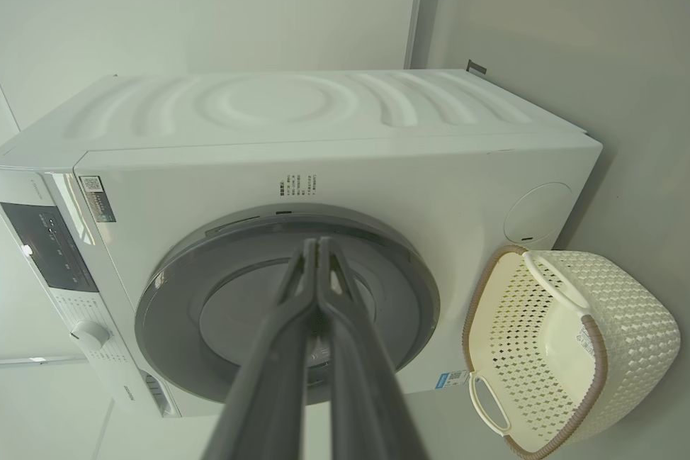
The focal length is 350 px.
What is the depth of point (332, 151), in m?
0.423
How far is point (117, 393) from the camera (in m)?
0.635
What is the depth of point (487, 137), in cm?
47.3
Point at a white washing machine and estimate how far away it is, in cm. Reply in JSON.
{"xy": [166, 186], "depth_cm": 40.7}
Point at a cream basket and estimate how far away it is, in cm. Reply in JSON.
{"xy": [572, 339], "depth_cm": 55.6}
